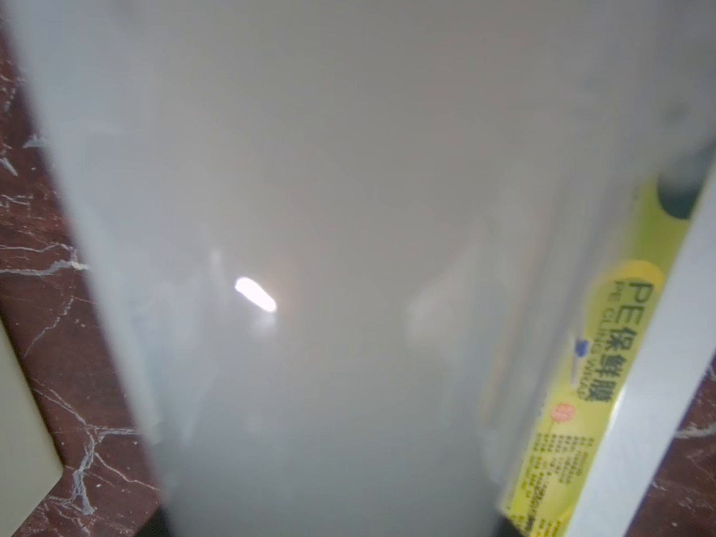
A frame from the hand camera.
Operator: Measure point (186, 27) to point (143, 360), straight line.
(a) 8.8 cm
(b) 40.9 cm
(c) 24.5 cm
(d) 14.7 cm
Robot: d
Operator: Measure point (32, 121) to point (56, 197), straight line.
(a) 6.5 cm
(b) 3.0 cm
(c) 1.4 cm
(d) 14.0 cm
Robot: b
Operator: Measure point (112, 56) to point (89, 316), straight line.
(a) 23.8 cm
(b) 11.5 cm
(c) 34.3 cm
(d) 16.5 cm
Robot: b
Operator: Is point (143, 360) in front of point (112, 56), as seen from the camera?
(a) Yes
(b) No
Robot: b
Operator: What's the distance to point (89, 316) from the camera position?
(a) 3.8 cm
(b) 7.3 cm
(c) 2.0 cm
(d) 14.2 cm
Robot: d
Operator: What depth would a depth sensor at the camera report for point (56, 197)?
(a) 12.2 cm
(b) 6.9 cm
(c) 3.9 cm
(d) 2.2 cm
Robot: a
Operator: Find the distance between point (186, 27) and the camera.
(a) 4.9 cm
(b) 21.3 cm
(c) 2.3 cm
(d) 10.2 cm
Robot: d
